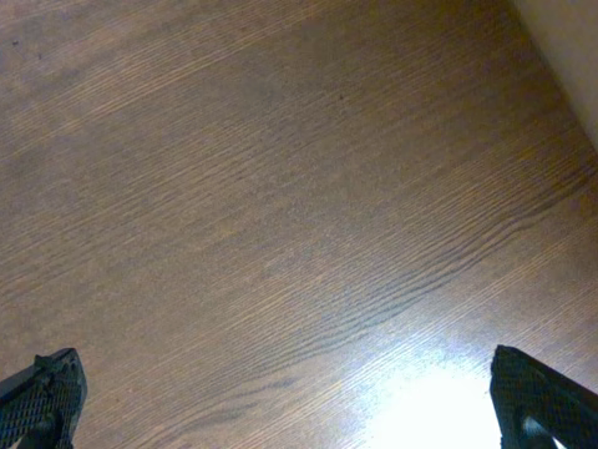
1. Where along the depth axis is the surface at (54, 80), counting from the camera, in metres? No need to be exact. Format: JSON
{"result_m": 0.33}
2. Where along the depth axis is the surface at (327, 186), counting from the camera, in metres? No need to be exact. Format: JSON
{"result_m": 0.36}
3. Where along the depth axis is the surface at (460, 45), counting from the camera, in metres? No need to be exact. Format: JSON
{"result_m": 0.41}
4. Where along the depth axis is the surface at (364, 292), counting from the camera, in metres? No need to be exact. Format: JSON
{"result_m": 0.36}
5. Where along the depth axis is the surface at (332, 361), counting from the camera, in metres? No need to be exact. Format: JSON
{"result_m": 0.35}
